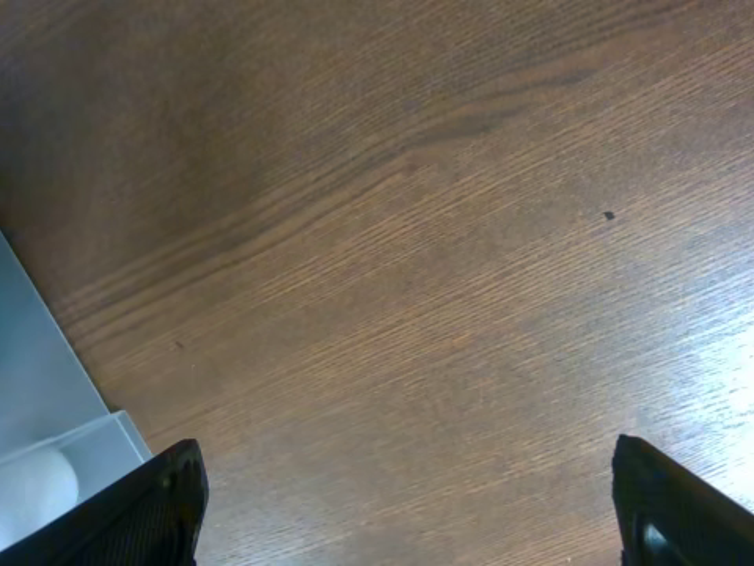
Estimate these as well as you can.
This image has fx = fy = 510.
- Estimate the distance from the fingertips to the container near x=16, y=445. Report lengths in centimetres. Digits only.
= 36.6
